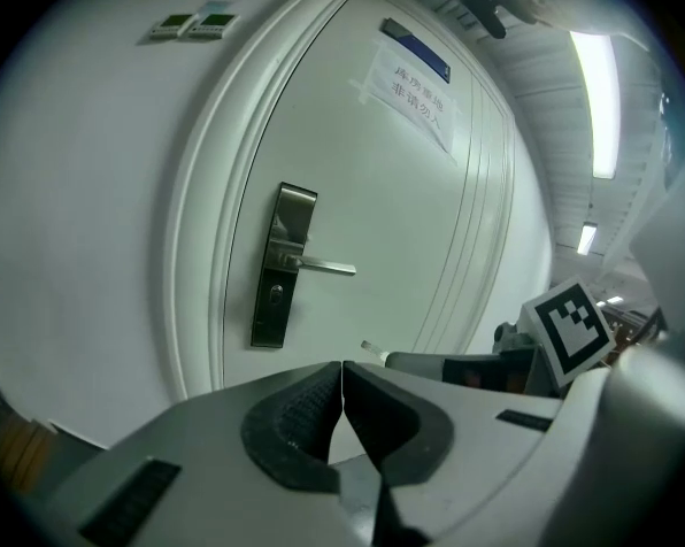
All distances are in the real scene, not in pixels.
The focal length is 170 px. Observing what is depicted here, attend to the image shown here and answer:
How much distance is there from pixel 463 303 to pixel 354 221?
575 mm

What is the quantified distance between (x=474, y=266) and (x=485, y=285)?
0.541ft

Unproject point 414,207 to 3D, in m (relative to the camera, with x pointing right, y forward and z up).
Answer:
(0.180, 0.404, 0.166)

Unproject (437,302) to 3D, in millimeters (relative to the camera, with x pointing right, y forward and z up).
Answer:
(315, 531, -96)

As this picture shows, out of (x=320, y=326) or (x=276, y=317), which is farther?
(x=320, y=326)

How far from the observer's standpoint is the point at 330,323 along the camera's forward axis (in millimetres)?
387

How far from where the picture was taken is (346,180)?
0.32 m

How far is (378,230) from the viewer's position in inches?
14.91

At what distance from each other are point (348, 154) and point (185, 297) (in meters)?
0.41

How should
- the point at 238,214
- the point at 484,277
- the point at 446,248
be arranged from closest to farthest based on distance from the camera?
1. the point at 238,214
2. the point at 446,248
3. the point at 484,277

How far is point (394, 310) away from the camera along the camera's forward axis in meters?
0.46

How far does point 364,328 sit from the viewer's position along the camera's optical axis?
1.415 feet

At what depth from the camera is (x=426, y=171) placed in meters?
0.40

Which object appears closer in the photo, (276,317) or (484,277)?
(276,317)

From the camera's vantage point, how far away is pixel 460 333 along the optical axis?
2.170ft

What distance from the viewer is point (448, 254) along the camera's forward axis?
501 millimetres

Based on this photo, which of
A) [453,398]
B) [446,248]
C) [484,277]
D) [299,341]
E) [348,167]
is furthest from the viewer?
[484,277]

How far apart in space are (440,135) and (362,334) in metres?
0.61

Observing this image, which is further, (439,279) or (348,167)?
(439,279)

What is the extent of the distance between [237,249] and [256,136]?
0.20 meters

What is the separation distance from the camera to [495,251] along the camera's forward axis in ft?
2.05

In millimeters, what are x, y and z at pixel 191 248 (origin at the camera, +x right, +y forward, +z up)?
(-246, 227, 42)

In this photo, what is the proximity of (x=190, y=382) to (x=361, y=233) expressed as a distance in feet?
1.66
